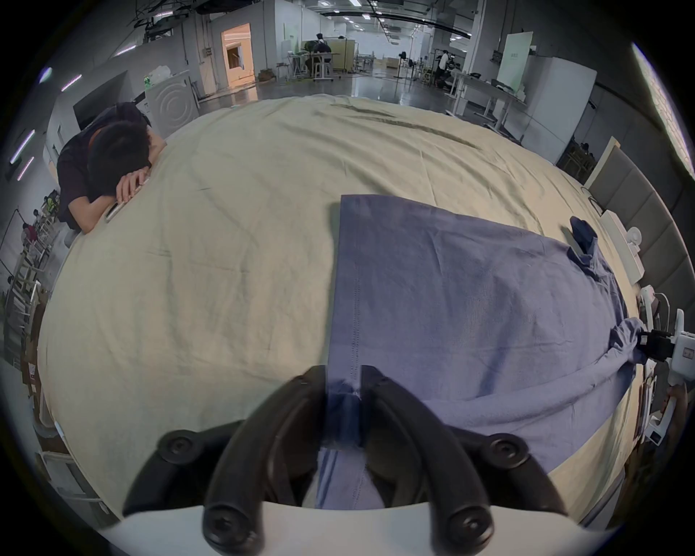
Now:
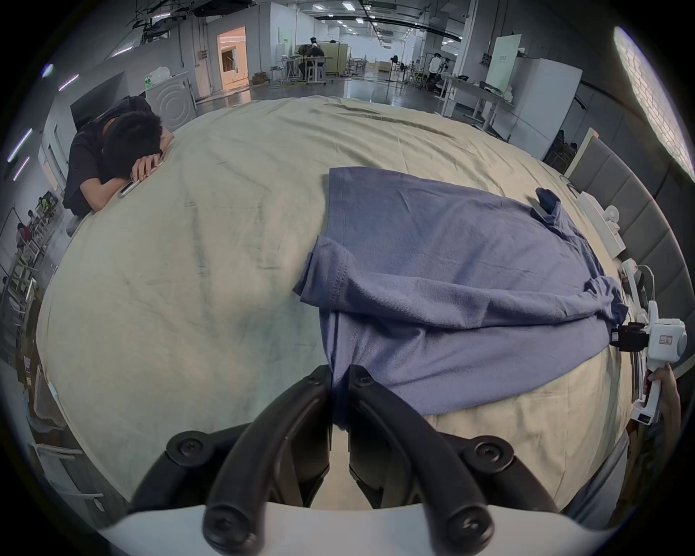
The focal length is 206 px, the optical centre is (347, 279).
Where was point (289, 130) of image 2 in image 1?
[286, 139]
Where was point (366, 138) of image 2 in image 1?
[381, 151]
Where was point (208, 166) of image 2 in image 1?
[189, 192]
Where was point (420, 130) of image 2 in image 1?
[442, 138]
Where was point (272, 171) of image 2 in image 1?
[259, 206]
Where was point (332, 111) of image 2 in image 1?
[339, 113]
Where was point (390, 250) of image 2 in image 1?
[415, 348]
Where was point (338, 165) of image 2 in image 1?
[349, 191]
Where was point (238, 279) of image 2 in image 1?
[221, 382]
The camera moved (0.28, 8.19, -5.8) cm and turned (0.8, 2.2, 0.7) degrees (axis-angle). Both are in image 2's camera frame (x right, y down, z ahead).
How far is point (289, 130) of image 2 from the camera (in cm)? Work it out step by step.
Same point in image 1: (286, 139)
Lens distortion: too large to triangulate
Estimated depth ≈ 37.4 cm
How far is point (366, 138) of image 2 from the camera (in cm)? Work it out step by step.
Same point in image 1: (381, 151)
Lens distortion: too large to triangulate
Estimated depth ≈ 35.8 cm
